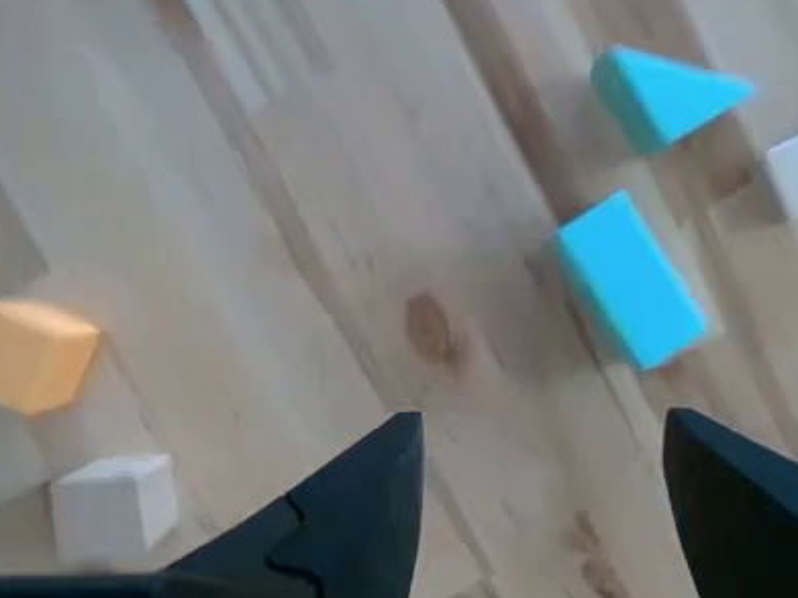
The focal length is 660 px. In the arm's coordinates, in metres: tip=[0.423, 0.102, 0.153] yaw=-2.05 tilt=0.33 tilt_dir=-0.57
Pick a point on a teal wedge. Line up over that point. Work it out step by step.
Teal wedge: pixel (668, 94)
Going straight down, the gripper lands at: (502, 359)
Offset right in the picture ≈ 0.058 m
Offset up in the picture ≈ 0.099 m
Picture right, in the arm's axes = (cos(yaw), sin(yaw)) = (cos(-2.05), sin(-2.05)) = (-0.461, -0.887)
Picture up, in the arm's axes = (-sin(yaw), cos(yaw)) = (0.887, -0.461)
Move = offset right · picture right + offset up · picture up = 0.058 · (-0.461, -0.887) + 0.099 · (0.887, -0.461) = (0.061, -0.097) m
New position = tip + move = (0.423, 0.102) + (0.061, -0.097) = (0.484, 0.005) m
Distance to move = √(0.061² + (-0.097)²) = 0.115 m
Lined up before moving (within 0.02 m)? 0.115 ≥ 0.02, so no
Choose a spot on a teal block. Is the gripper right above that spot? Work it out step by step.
Teal block: pixel (631, 280)
Going straight down, the gripper lands at: (502, 359)
Offset right in the picture ≈ 0.045 m
Offset up in the picture ≈ 0.031 m
Picture right, in the arm's axes = (cos(yaw), sin(yaw)) = (cos(-2.05), sin(-2.05)) = (-0.461, -0.887)
Picture up, in the arm's axes = (-sin(yaw), cos(yaw)) = (0.887, -0.461)
Move = offset right · picture right + offset up · picture up = 0.045 · (-0.461, -0.887) + 0.031 · (0.887, -0.461) = (0.007, -0.054) m
New position = tip + move = (0.423, 0.102) + (0.007, -0.054) = (0.430, 0.048) m
Distance to move = √(0.007² + (-0.054)²) = 0.054 m
Lined up (within 0.02 m)? 0.054 ≥ 0.02, so no
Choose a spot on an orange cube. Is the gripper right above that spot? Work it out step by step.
Orange cube: pixel (23, 354)
Going straight down, the gripper lands at: (502, 359)
Offset right in the picture ≈ -0.168 m
Offset up in the picture ≈ 0.004 m
Picture right, in the arm's axes = (cos(yaw), sin(yaw)) = (cos(-2.05), sin(-2.05)) = (-0.461, -0.887)
Picture up, in the arm's axes = (-sin(yaw), cos(yaw)) = (0.887, -0.461)
Move = offset right · picture right + offset up · picture up = -0.168 · (-0.461, -0.887) + 0.004 · (0.887, -0.461) = (0.081, 0.147) m
New position = tip + move = (0.423, 0.102) + (0.081, 0.147) = (0.504, 0.249) m
Distance to move = √(0.081² + 0.147²) = 0.168 m
Lined up (within 0.02 m)? 0.168 ≥ 0.02, so no
